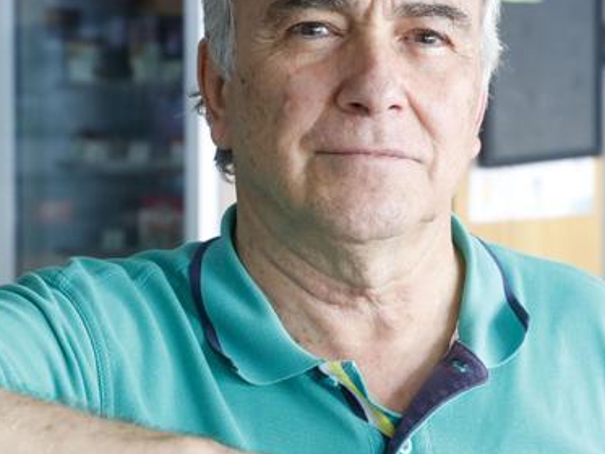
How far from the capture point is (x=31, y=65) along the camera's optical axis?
482 centimetres

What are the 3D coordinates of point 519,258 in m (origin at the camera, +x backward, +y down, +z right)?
(-1.49, 0.03, 0.20)

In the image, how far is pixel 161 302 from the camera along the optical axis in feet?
4.54

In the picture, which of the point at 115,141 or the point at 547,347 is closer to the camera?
the point at 547,347

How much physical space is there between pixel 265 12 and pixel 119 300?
0.27 m

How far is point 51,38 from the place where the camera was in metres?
4.79

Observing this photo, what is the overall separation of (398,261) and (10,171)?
352cm

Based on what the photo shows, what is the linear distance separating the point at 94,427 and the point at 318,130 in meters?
0.37

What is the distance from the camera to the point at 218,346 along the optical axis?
134 cm

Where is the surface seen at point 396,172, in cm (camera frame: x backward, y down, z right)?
(-135, -4, 8)

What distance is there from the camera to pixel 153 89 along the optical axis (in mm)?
4739

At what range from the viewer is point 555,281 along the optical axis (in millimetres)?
1452

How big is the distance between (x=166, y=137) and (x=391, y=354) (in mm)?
3372

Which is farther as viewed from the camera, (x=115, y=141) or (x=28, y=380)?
(x=115, y=141)

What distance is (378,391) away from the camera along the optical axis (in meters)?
1.37

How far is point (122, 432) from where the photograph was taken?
109cm

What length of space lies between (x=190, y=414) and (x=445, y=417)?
0.20m

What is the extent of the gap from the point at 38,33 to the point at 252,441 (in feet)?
11.9

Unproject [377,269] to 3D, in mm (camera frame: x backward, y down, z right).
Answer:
(-1369, 36, 62)

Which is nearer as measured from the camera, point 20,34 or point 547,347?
point 547,347

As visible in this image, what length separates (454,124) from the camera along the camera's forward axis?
4.58 feet
